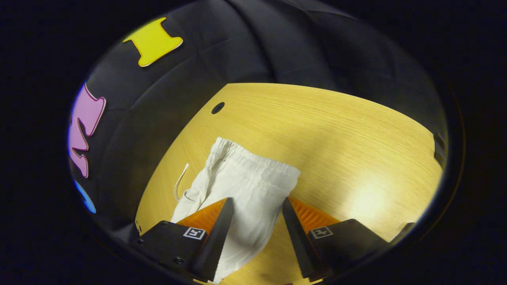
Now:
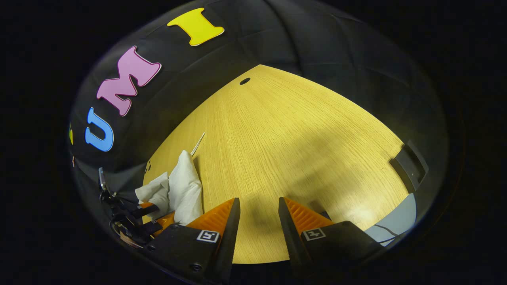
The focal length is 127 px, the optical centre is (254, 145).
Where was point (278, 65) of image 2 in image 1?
[248, 82]
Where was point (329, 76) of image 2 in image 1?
[310, 81]
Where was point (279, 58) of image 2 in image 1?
[248, 73]
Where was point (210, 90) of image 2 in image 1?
[175, 127]
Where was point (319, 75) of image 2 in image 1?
[299, 82]
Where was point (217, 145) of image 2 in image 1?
hidden
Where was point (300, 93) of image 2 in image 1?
[321, 104]
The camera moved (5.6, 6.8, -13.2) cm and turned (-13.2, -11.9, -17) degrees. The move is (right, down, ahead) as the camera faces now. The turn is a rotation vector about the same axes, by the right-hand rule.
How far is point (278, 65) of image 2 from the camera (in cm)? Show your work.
Match in image 1: (248, 82)
Lens distortion: too large to triangulate
Depth ≈ 54.0 cm
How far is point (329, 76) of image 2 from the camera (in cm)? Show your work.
Match in image 1: (310, 81)
Lens distortion: too large to triangulate
Depth ≈ 42.3 cm
